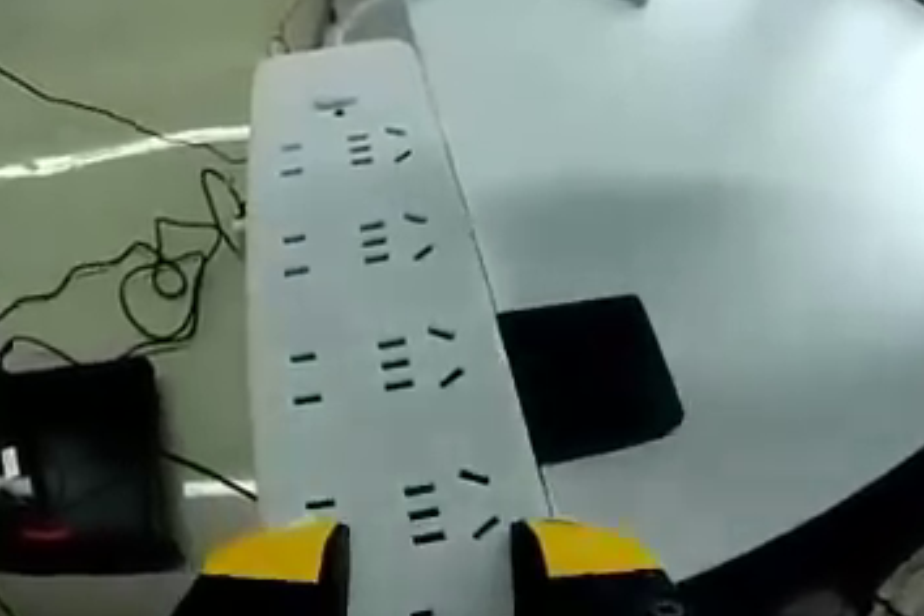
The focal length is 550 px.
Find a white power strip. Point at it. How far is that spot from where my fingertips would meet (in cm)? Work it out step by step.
Where the fingertips would meet: at (410, 482), depth ~ 12.4 cm
White power strip: at (392, 434), depth ~ 13.8 cm
Forward = object depth - fingertip depth = 13.8 - 12.4 = 1.4 cm
Right of the fingertips ~ -0.5 cm
Down from the fingertips ~ -0.8 cm
Distance = sqrt(forward**2 + right**2 + down**2) = sqrt(1.4**2 + (-0.5)**2 + (-0.8)**2) = 1.7 cm
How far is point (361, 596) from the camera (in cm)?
11.5
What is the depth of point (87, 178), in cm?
115.4
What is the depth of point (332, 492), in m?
0.129
